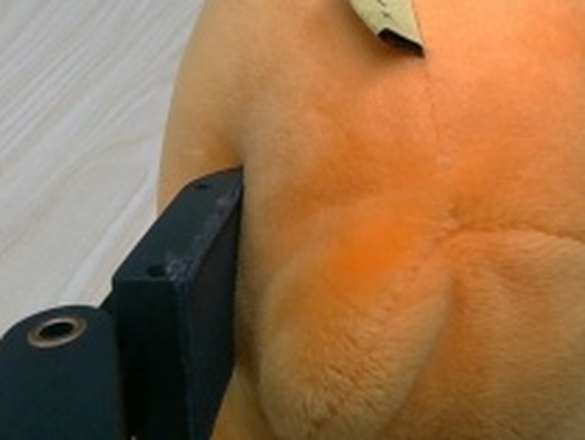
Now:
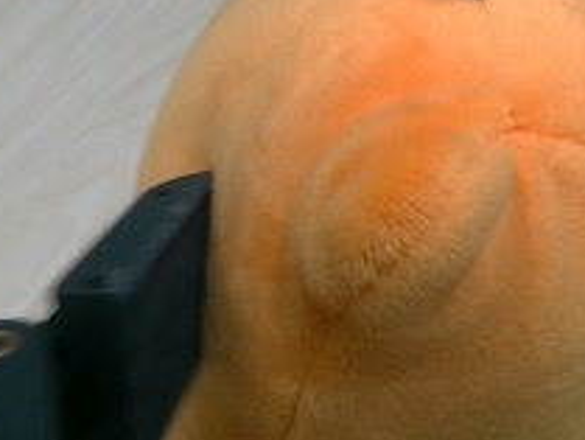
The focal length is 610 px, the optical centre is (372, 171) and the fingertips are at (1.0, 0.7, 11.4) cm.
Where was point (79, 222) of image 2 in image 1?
[151, 168]
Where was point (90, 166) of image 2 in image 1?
[159, 116]
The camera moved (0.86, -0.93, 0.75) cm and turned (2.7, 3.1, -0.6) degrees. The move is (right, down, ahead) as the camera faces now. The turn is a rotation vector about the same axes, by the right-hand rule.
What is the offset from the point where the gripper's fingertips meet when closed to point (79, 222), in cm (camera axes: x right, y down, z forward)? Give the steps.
Match in image 1: (151, 168)
Lens distortion: small
With the camera's turn undone = (151, 168) rotated by (-2.7, -3.1, 0.6) degrees = (113, 194)
Parallax in x = 113 - 79 = 34 px
Pixels from centre = 113 - 372 = -259 px
Depth = (focal length · move right - pixels from centre · move ahead) / parallax = (610 · 0.86 - (-259) · 0.75) / 34 = (524.6 - (-194.25)) / 34 = 718.85 / 34 = 21.1 cm
Right of the camera = (x - centre x) · depth / focal length = (79 - 372) · 21.1 / 610 = -10.1 cm
Down from the camera = (y - centre y) · depth / focal length = (222 - 171) · 21.1 / 610 = 1.8 cm
From the fingertips = (right, down, depth) - fingertips = (-10.1, 1.8, 21.1) - (1.0, 0.7, 11.4) = (-11.1, 1.1, 9.7) cm
Between the fingers? no
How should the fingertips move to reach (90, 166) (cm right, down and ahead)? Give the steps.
Match in image 1: (159, 116)
Lens distortion: small
With the camera's turn undone = (159, 116) rotated by (-2.7, -3.1, 0.6) degrees = (122, 142)
Parallax in x = 122 - 90 = 32 px
Pixels from centre = 122 - 372 = -250 px
Depth = (focal length · move right - pixels from centre · move ahead) / parallax = (610 · 0.86 - (-250) · 0.75) / 32 = (524.6 - (-187.5)) / 32 = 712.1 / 32 = 22.3 cm
Right of the camera = (x - centre x) · depth / focal length = (90 - 372) · 22.3 / 610 = -10.3 cm
Down from the camera = (y - centre y) · depth / focal length = (166 - 171) · 22.3 / 610 = -0.2 cm
From the fingertips = (right, down, depth) - fingertips = (-10.3, -0.2, 22.3) - (1.0, 0.7, 11.4) = (-11.3, -0.9, 10.9) cm
Between the fingers? no
